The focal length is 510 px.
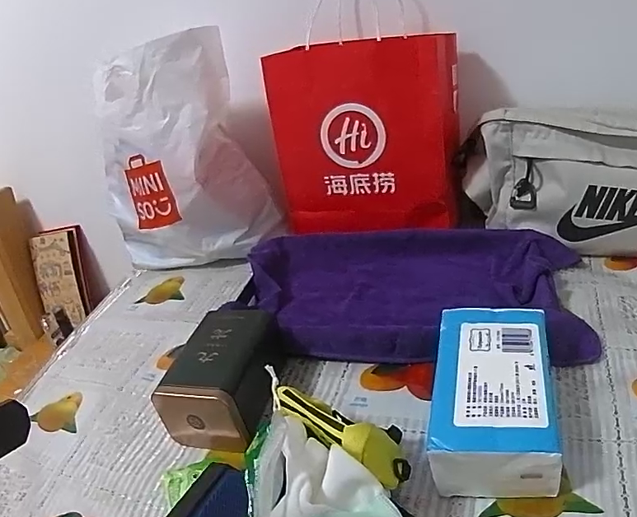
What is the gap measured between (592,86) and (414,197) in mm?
305

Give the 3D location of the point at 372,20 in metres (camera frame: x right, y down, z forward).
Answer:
(0.057, -0.342, 0.674)

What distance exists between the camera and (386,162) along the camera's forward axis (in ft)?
2.07

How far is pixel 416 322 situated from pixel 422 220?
18.2cm

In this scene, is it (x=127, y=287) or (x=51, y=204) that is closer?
(x=127, y=287)

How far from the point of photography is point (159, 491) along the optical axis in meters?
0.38

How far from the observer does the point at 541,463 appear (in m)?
0.28

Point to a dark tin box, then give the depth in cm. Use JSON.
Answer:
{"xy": [215, 377], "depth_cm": 40.5}

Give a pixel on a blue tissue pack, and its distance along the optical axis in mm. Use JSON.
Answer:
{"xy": [495, 398], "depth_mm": 325}

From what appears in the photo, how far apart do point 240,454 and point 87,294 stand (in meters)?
0.79

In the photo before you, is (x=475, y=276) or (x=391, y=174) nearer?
(x=475, y=276)

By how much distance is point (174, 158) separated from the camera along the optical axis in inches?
24.98

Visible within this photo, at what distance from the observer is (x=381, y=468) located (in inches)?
12.12

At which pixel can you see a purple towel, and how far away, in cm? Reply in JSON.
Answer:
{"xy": [409, 291], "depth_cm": 56.7}

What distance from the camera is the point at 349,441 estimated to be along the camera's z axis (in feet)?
0.98

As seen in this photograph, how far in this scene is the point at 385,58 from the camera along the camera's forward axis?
57.3cm

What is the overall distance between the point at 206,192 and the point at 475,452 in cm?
48.4

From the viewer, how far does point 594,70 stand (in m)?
0.60

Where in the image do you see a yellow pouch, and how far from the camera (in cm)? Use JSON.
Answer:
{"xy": [339, 426], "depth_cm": 31.1}

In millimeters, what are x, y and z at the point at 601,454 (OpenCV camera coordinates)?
(210, 149, 319)

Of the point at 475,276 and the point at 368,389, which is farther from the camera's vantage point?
the point at 475,276
